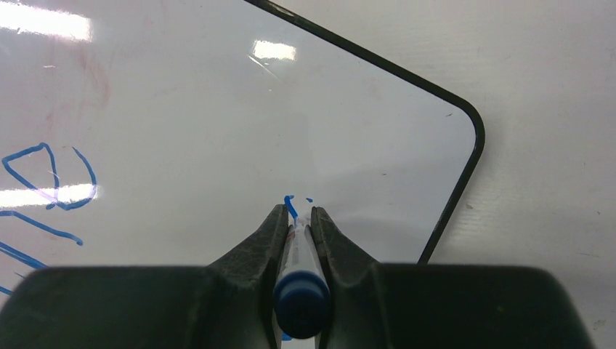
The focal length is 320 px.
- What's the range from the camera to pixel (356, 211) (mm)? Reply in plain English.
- Pixel (356, 211) lies at roughly 178 millimetres from the camera.
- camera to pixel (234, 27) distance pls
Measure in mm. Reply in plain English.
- Seen from the camera, pixel (234, 27) lies at a depth of 169 millimetres.
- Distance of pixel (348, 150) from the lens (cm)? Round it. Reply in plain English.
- The camera sees pixel (348, 150) at a depth of 17 centimetres.
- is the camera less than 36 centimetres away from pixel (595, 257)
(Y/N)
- Y.
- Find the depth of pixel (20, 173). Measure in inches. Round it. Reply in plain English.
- The distance between the lens and pixel (20, 173) is 7 inches.
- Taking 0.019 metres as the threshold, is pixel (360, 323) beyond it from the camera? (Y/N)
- Y.
